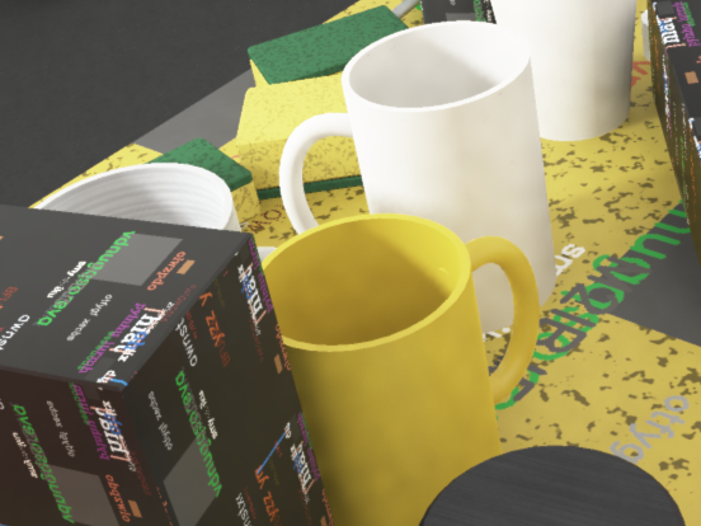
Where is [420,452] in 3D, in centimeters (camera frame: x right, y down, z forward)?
(2.4, 6.3, 43.3)

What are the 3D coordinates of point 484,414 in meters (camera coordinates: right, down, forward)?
(0.046, 0.053, 0.450)

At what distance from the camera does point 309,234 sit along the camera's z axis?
46.4 cm

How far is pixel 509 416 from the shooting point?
1.727 feet

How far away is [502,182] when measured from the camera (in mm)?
534

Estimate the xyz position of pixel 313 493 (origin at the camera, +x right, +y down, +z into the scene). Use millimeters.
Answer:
(-12, 73, 413)

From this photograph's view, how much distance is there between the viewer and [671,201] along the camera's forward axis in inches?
24.73

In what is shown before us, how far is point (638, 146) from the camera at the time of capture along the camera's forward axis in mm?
674

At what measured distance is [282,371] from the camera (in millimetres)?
387

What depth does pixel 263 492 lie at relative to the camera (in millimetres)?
384

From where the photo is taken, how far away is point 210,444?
0.355m

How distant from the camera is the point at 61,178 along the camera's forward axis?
2.268 meters
